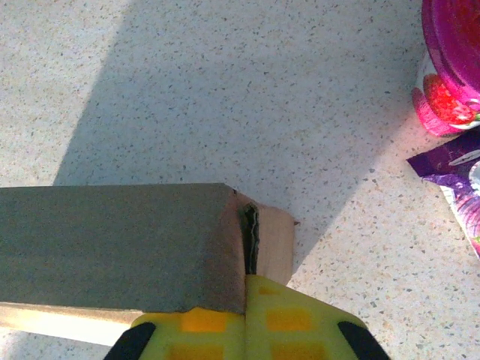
Alignment to the pink cup @ <450, 74>, two components please: lateral and vertical. I need it in m. A rough figure will do. Answer in JSON. Positive means right and up.
Answer: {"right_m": 0.11, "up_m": 0.06}
Determine whether the purple packet @ <461, 187> is within 0.09m of the end-effector fingertips. Answer in JSON.
Answer: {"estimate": false}
What depth does the camera see the pink cup @ <450, 74> at? I need it in m. A rough figure will do. Answer in JSON.
Answer: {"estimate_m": 0.15}
